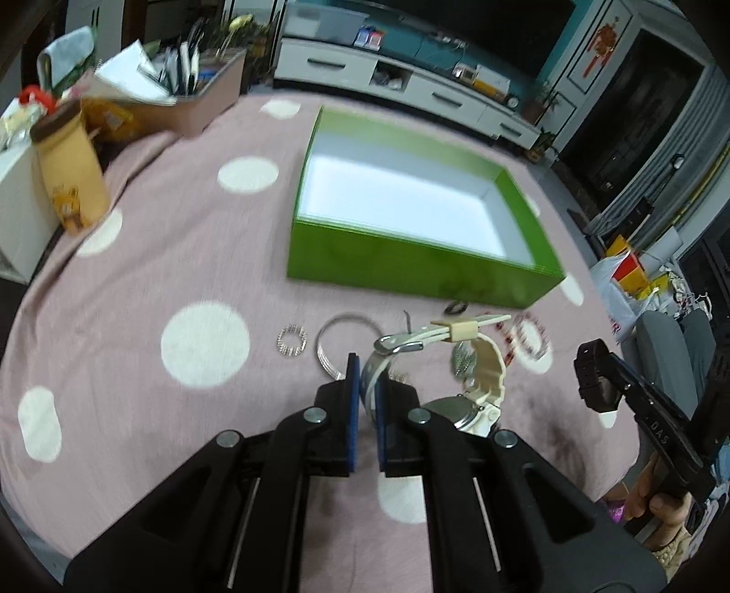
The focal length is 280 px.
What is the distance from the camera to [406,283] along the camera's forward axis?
243mm

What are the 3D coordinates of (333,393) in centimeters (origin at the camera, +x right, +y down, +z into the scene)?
(-1.0, 3.4, 8.8)

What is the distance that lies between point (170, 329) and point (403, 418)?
18.8cm

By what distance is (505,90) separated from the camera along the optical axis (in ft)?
5.327

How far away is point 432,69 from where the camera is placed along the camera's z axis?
4.664ft

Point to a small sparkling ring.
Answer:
[292,340]

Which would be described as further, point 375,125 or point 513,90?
point 513,90

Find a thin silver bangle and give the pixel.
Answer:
(329,338)

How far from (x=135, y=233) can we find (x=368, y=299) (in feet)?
0.786

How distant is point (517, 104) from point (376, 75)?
1.160 m

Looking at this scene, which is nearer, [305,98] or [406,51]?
[305,98]

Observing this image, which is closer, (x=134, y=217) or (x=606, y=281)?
(x=134, y=217)

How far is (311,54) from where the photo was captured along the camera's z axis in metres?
1.205

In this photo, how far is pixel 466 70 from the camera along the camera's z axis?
1510mm

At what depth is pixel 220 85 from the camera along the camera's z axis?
293mm

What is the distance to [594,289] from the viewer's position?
1.339ft

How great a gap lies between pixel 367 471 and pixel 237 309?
15.6 cm

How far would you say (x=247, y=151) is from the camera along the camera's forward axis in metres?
0.308

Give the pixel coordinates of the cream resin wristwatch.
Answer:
(475, 361)

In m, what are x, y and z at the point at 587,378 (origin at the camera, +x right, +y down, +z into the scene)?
(0.177, 0.071, 0.163)
